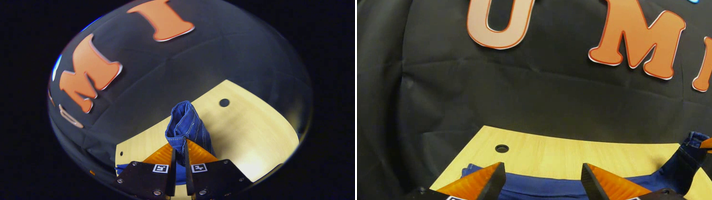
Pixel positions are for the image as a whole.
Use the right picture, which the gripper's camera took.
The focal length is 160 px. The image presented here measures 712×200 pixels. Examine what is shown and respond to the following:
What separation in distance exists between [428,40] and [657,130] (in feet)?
3.607

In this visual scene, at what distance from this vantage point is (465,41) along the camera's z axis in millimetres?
462

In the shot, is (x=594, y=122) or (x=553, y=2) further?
(x=594, y=122)

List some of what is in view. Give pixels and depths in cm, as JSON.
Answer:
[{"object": "light wooden table", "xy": [550, 156], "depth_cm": 55.5}]

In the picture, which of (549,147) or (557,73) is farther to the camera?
(549,147)

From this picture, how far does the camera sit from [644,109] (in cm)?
50.7

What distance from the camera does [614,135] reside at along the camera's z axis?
1.982 feet

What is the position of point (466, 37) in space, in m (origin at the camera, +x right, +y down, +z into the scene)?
(-0.238, -0.245, 0.452)

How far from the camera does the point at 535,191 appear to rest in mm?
375

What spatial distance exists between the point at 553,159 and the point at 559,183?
129 millimetres

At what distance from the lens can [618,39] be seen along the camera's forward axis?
38.5 centimetres

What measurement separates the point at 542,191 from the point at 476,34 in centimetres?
59.8

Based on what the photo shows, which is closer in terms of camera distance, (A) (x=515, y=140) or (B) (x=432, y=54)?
(B) (x=432, y=54)

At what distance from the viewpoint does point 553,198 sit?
348mm

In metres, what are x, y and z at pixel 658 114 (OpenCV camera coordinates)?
(0.546, 0.073, 0.513)

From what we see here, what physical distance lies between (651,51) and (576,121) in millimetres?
421

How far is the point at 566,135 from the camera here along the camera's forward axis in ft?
2.127

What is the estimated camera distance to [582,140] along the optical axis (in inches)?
26.06
